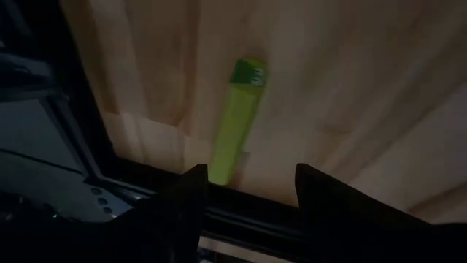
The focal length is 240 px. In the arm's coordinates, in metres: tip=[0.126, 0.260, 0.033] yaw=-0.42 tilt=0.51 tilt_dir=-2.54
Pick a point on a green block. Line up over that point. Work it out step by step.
Green block: pixel (240, 117)
Where the gripper would land: (269, 128)
Error right in the image ≈ -0.012 m
Error up in the image ≈ 0.021 m
Image right, in the arm's axes = (cos(yaw), sin(yaw)) = (cos(-0.42), sin(-0.42)) = (0.913, -0.408)
Image up, in the arm's axes = (-sin(yaw), cos(yaw)) = (0.408, 0.913)
Move = error right × image right + error up × image up = -0.012 × (0.913, -0.408) + 0.021 × (0.408, 0.913) = (-0.002, 0.024) m
Goal = tip + move = (0.126, 0.260) + (-0.002, 0.024) = (0.124, 0.284) m
Length of the move = √((-0.002)² + 0.024²) = 0.024 m
Lined up before moving (within 0.02 m)? 0.024 ≥ 0.02, so no
